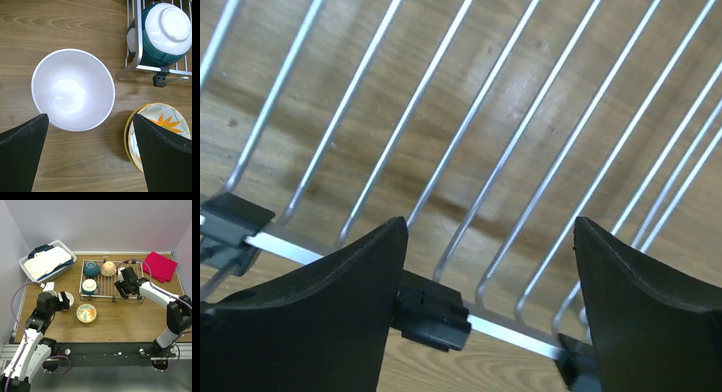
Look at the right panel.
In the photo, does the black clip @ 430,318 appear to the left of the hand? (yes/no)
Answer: yes
